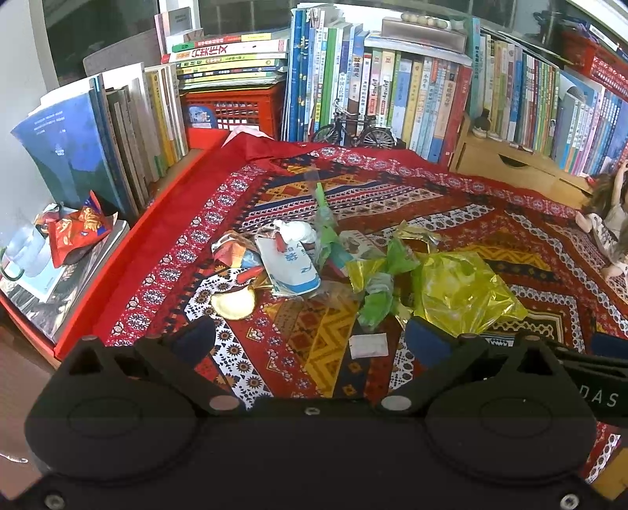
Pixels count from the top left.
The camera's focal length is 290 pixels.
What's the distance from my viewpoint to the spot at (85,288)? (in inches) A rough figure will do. 12 inches
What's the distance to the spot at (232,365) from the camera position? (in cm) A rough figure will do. 30 centimetres
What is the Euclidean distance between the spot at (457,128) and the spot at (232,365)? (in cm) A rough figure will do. 55 centimetres
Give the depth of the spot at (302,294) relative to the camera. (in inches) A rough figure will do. 13 inches
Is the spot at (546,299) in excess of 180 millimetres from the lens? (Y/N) Y
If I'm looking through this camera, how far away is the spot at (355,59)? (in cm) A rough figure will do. 47 centimetres
